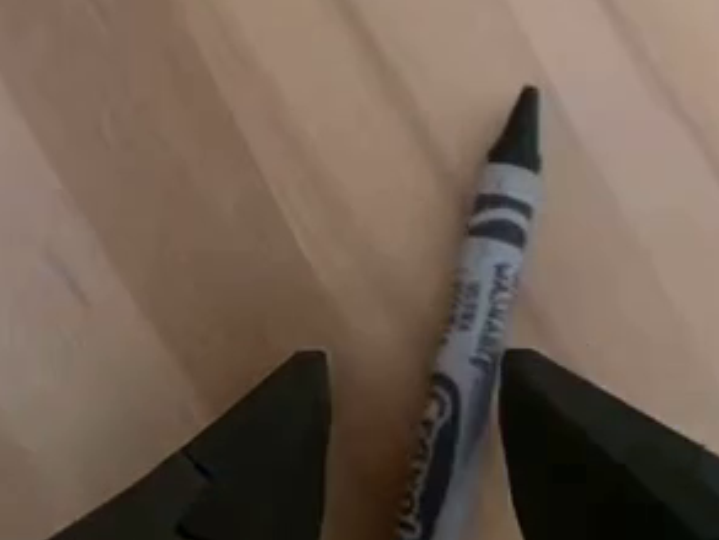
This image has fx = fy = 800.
pixel (x=631, y=148) depth value = 12 centimetres
camera-to-grey crayon located at (x=462, y=374) distance = 11 centimetres
measured depth of pixel (x=614, y=15) = 12 centimetres
dist pixel (x=631, y=148) to the grey crayon located at (x=462, y=374) = 4 centimetres
pixel (x=469, y=332) depth estimate = 11 centimetres
pixel (x=703, y=251) depth = 12 centimetres
